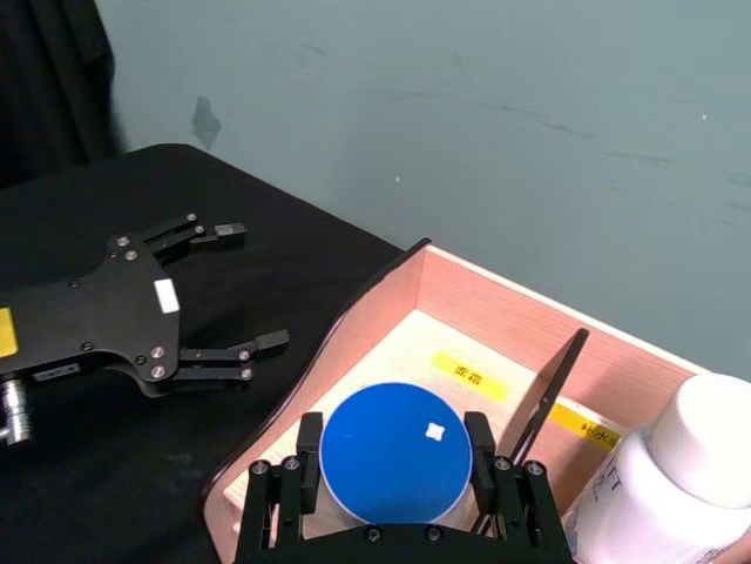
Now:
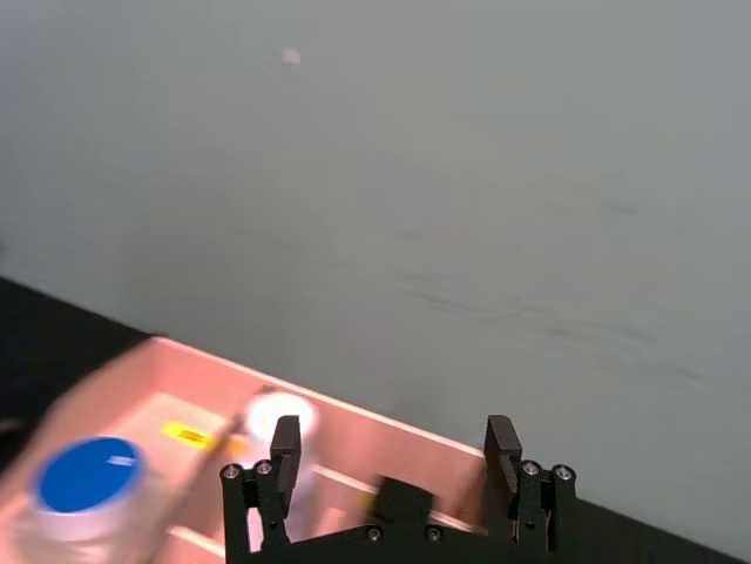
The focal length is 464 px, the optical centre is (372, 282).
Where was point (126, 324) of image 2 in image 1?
[334, 215]
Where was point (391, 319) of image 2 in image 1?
[708, 239]
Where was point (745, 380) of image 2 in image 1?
out of view
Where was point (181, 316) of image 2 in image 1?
[398, 211]
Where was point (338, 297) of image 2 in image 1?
[627, 204]
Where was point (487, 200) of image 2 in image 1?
out of view
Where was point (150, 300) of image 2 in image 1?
[364, 189]
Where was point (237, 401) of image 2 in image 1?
[524, 337]
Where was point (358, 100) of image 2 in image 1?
out of view
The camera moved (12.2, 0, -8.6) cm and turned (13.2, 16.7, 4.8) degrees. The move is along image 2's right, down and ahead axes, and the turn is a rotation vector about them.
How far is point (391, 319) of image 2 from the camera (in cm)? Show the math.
Match in image 1: (708, 239)
Lens distortion: small
With the camera's turn undone = (708, 239) rotated by (-13.2, -16.7, -4.8) degrees = (534, 327)
Shift in x = 534 - 391 = 143 px
Pixels from centre = 534 - 372 = 162 px
Depth = (focal length * move right - pixels from centre * move ahead) / shift = (464 * 12.2 - 162 * (-8.6)) / 143 = (5660.8 - (-1393.2)) / 143 = 7054 / 143 = 49.3 cm
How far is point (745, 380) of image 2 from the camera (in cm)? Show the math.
Match in image 1: out of view, so can't triangulate
Depth ~ 38.6 cm
